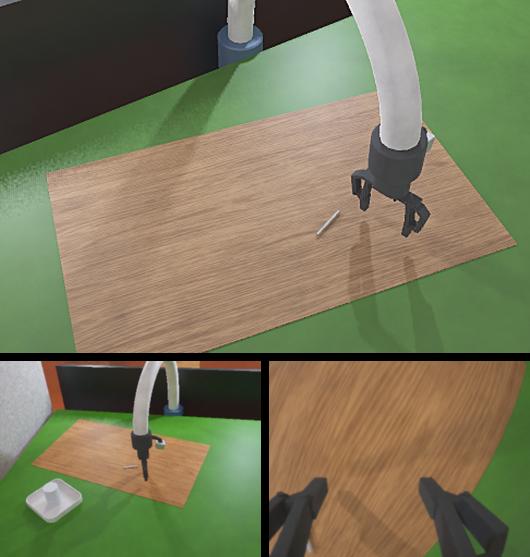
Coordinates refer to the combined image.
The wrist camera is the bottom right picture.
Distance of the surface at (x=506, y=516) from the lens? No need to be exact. Around 8 inches.
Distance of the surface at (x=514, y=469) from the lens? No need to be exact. Around 7 inches.
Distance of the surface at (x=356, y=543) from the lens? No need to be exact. Around 6 inches.
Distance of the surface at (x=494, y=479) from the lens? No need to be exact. Around 7 inches.
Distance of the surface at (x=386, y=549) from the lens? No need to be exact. Around 6 inches.
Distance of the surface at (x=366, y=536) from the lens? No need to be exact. Around 6 inches.
